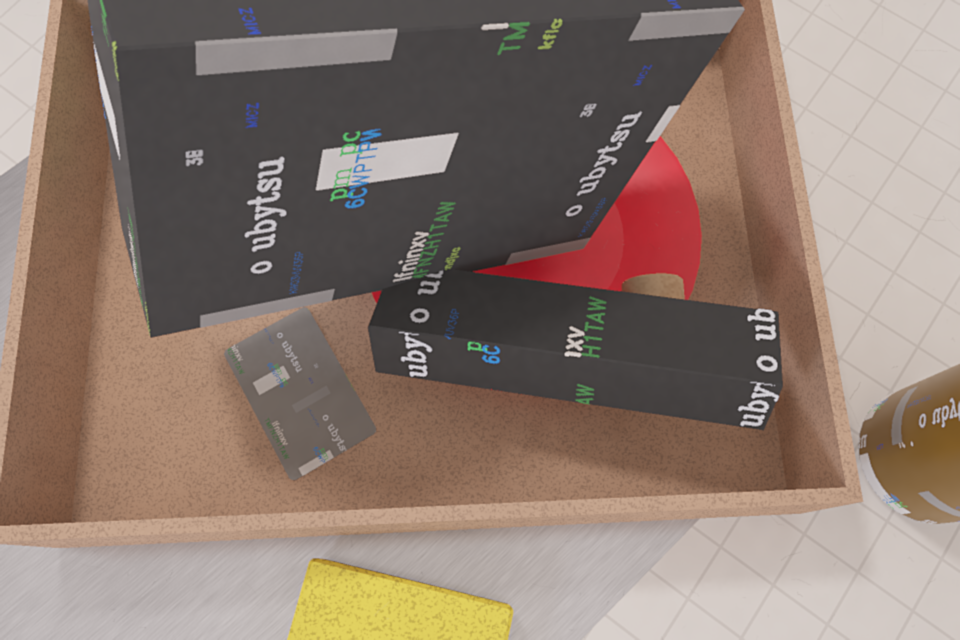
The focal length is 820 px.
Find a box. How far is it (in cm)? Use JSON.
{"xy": [582, 345], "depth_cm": 37.4}
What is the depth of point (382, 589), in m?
0.41
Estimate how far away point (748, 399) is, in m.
0.37
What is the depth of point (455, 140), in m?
0.32
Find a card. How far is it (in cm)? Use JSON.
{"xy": [299, 393], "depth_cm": 45.9}
